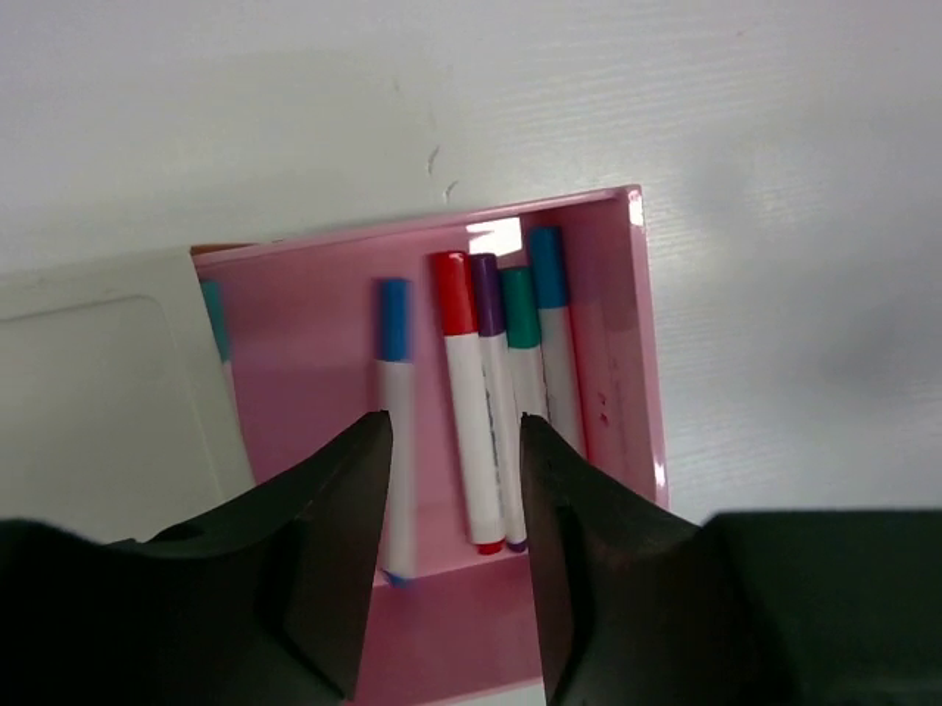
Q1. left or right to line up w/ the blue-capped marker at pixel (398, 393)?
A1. left

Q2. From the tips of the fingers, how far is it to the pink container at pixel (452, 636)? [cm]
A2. 10.0

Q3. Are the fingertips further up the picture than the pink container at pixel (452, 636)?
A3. yes

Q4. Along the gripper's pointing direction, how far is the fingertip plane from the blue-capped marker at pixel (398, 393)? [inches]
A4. 2.0

